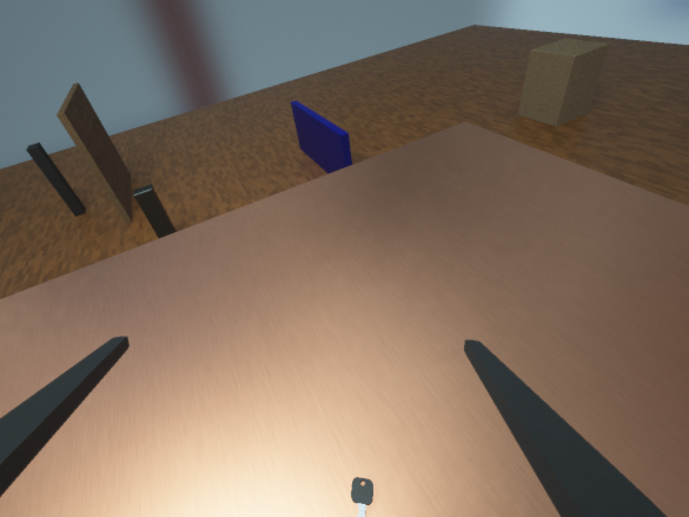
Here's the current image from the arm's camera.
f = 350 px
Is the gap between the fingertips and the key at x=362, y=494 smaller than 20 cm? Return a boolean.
false
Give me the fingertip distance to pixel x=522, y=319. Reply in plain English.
Roughly 37.9 cm.
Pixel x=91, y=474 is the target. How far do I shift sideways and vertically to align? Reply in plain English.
Shift it 21.8 cm to the left and 26.2 cm down.
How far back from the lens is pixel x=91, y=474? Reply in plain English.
Around 34.3 cm.
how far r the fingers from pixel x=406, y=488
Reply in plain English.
27.1 cm.
